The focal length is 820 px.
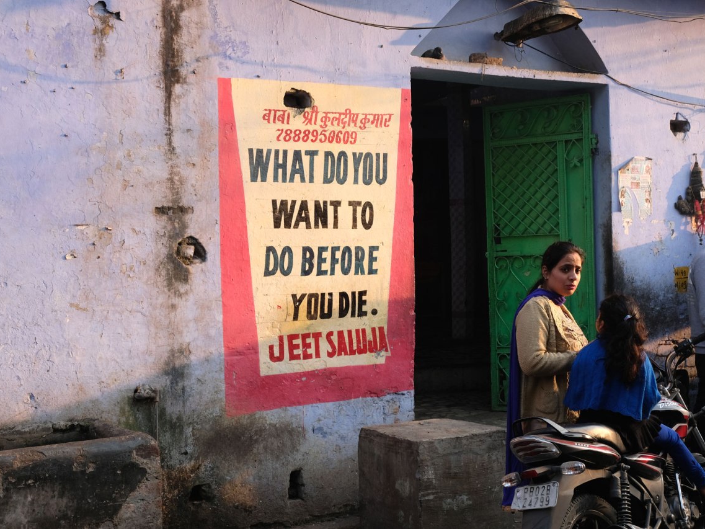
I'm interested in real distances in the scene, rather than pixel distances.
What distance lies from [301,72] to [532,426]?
273 cm

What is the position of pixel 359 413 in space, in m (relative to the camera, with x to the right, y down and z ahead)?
(0.05, 1.00, 5.50)

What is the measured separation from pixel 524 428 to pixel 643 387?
573mm

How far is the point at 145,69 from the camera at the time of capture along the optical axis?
4780 millimetres

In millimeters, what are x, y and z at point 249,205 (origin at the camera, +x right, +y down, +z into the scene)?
(-641, -367, 5083)

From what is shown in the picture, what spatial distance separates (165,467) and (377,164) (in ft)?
7.82

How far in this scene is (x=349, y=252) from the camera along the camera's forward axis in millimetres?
5430

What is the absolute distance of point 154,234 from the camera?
4.80 m

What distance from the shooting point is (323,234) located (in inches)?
211

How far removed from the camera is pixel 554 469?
354cm

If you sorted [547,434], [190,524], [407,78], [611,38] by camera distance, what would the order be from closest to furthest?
1. [547,434]
2. [190,524]
3. [407,78]
4. [611,38]

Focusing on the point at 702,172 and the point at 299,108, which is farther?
the point at 702,172

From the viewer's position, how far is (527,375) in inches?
156

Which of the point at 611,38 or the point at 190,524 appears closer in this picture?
the point at 190,524

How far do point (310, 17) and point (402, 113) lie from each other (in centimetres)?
91

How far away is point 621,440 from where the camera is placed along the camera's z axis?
377cm

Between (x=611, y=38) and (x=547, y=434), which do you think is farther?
(x=611, y=38)

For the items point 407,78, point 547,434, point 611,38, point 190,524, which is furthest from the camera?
point 611,38

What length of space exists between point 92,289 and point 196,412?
963mm

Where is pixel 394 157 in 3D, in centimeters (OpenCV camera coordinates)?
(29, -74, 563)

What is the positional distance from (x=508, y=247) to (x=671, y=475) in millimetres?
3360

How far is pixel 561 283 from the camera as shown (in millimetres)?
3957

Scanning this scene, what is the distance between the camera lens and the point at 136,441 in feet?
13.1
